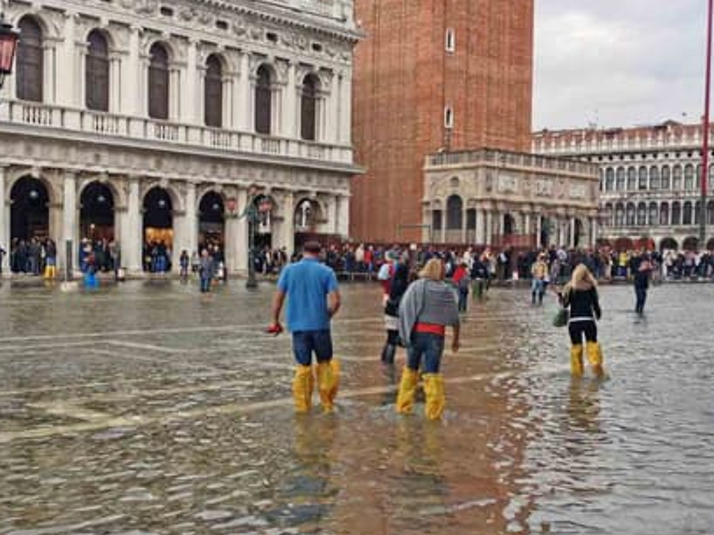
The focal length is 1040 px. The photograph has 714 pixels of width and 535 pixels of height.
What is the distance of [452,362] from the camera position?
13717mm

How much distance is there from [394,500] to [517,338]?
11.4 meters

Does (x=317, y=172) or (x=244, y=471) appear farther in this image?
(x=317, y=172)

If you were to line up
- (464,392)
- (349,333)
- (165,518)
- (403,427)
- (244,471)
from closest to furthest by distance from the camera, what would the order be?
1. (165,518)
2. (244,471)
3. (403,427)
4. (464,392)
5. (349,333)

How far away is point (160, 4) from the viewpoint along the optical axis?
40185mm

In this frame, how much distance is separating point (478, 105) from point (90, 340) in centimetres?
4226

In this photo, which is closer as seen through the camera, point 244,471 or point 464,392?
point 244,471

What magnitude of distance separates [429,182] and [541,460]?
150 feet

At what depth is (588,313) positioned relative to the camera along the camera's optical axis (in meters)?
12.9

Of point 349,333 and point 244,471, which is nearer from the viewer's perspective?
point 244,471

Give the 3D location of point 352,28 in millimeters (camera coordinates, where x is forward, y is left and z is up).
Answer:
(47613, 198, 10924)

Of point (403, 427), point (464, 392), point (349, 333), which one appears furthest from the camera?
point (349, 333)

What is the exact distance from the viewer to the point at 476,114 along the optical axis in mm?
55473

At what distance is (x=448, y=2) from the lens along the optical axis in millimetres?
53700

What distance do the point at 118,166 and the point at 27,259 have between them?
16.1ft

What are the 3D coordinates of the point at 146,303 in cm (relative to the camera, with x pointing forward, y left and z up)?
(2442, 494, -84)

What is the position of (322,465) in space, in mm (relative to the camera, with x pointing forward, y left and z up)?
(7333, 240, -1401)

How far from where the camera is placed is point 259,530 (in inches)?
226

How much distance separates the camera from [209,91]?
42813 millimetres

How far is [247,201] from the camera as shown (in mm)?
43842

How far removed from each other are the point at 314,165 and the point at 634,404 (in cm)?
3630

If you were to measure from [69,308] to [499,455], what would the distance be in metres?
16.1

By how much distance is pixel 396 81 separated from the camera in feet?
181
